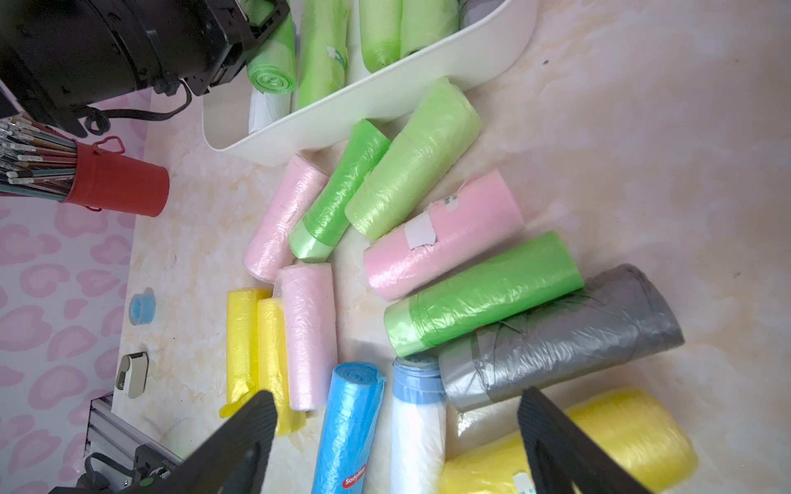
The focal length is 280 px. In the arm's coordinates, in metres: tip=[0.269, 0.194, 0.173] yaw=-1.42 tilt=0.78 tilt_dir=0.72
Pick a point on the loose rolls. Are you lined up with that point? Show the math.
Loose rolls: at (483, 294)
Where the gripper would land if lowered vertically: (473, 349)
Error right in the picture ≈ 0.010 m
Error up in the picture ≈ 0.037 m
Picture right, in the arm's axes = (cos(yaw), sin(yaw)) = (cos(-1.42), sin(-1.42)) = (0.150, -0.989)
Picture up, in the arm's axes = (-sin(yaw), cos(yaw)) = (0.989, 0.150)
Move = error right × picture right + error up × picture up = 0.010 × (0.150, -0.989) + 0.037 × (0.989, 0.150) = (0.038, -0.004) m
New position = tip + move = (0.269, 0.194) + (0.038, -0.004) = (0.307, 0.190) m
Distance to move = √(0.038² + (-0.004)²) = 0.038 m
Lined up (within 0.02 m)? 0.038 ≥ 0.02, so no
